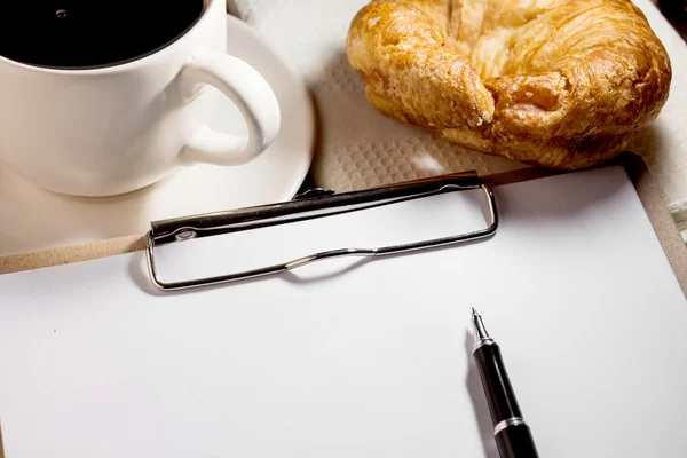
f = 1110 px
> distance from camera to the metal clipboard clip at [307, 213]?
0.421 meters
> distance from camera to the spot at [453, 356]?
0.401 meters
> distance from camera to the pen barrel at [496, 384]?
0.388 meters
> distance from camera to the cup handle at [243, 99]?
0.387 meters
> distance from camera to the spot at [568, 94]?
0.413 meters
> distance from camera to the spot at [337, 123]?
0.477 meters
